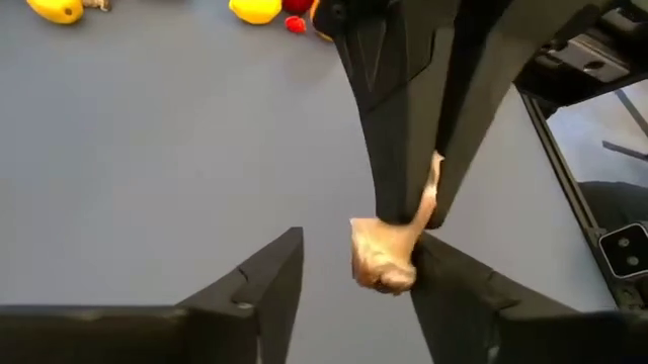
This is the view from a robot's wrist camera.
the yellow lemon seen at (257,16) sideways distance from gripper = 10.7 cm left
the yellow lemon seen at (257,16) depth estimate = 44.6 cm
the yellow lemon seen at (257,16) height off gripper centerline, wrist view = 12.1 cm up
